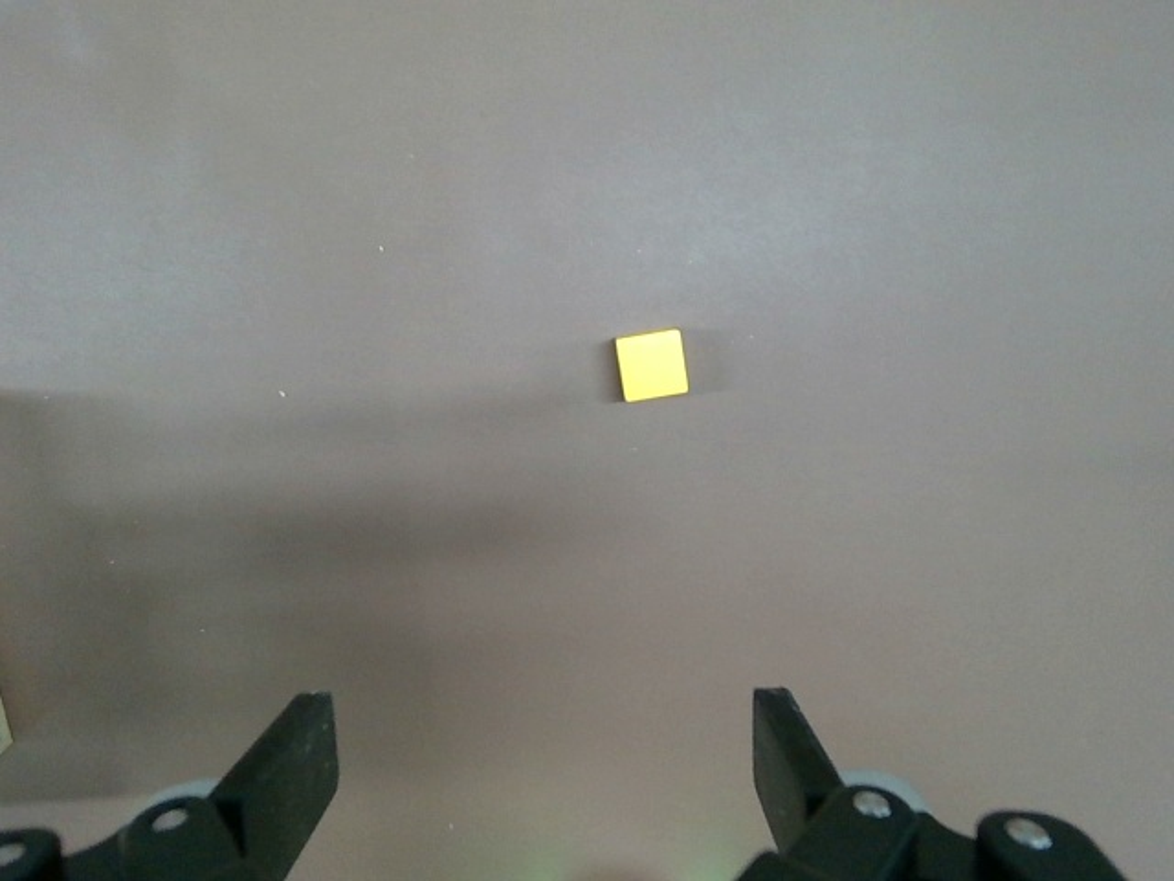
Operator: For a two-finger grasp, how wide is the block at x=650, y=356?
Robot: 5.1 cm.
